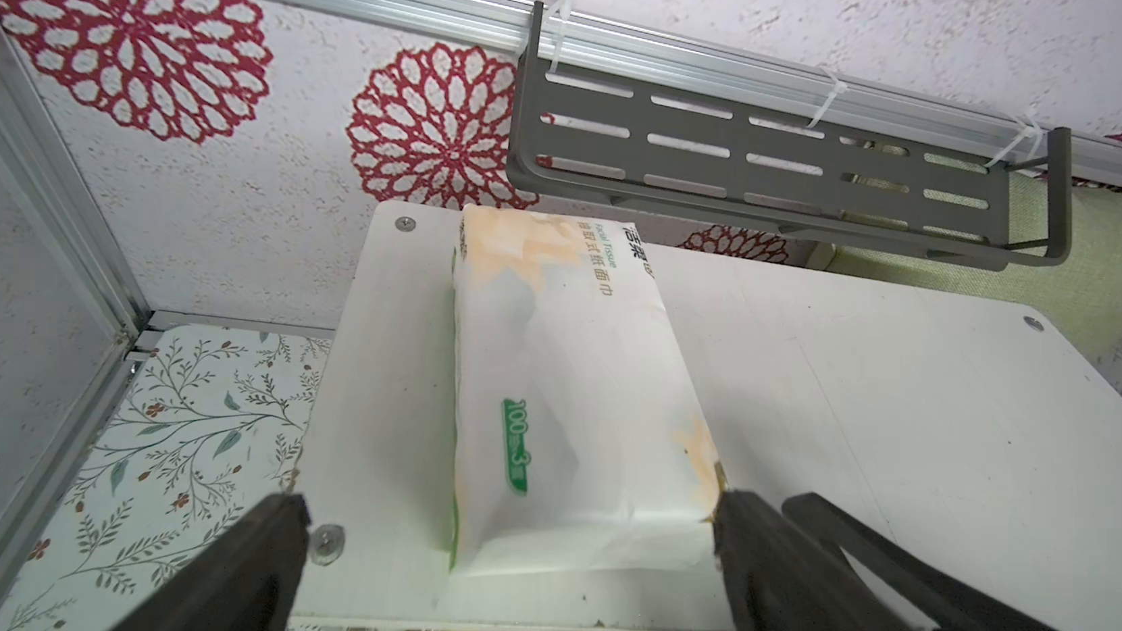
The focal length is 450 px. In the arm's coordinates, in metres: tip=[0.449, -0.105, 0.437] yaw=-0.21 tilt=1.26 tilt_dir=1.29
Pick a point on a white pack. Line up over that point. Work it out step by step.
White pack: pixel (572, 391)
Spot straight below the gripper: (467, 603)
Error right in the picture ≈ 0.024 m
Error up in the picture ≈ 0.046 m
Picture right, in the arm's axes = (cos(yaw), sin(yaw)) = (cos(-0.21), sin(-0.21)) = (0.978, -0.208)
Picture up, in the arm's axes = (-sin(yaw), cos(yaw)) = (0.208, 0.978)
Move = error right × picture right + error up × picture up = 0.024 × (0.978, -0.208) + 0.046 × (0.208, 0.978) = (0.033, 0.040) m
Target = tip + move = (0.449, -0.105) + (0.033, 0.040) = (0.482, -0.065) m
Distance to move = √(0.033² + 0.040²) = 0.052 m
Lined up already (within 0.02 m)? 0.052 ≥ 0.02, so no
